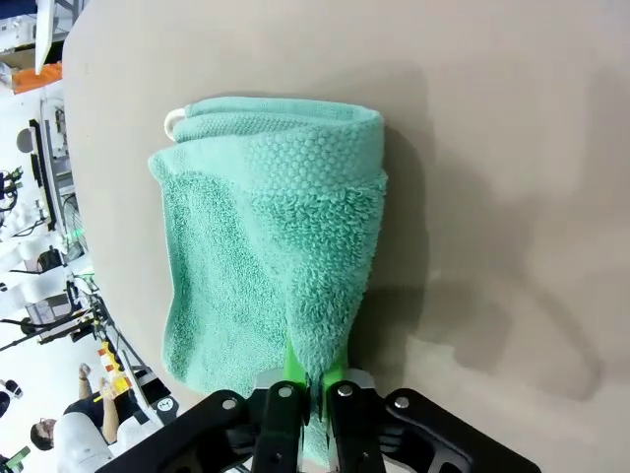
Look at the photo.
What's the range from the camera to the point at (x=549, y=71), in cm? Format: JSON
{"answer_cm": 7.7}
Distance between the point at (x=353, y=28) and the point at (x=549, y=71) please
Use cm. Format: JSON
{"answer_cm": 7.2}
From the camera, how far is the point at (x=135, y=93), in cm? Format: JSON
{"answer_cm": 26.6}
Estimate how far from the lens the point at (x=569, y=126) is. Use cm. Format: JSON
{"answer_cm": 7.9}
